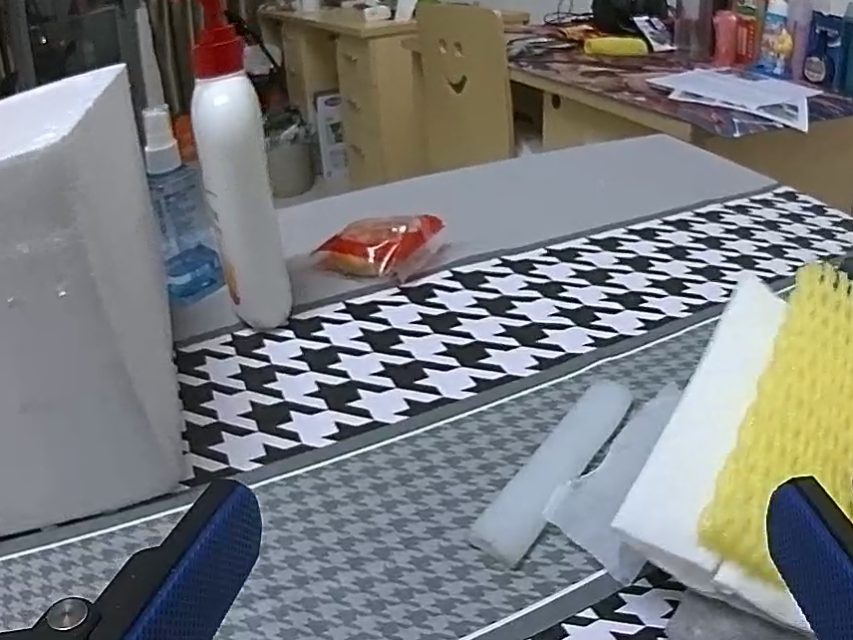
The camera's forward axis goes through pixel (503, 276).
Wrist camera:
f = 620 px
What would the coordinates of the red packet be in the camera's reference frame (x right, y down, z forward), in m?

(-0.081, -0.038, 0.380)

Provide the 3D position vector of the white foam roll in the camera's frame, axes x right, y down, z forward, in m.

(0.017, 0.070, 0.241)

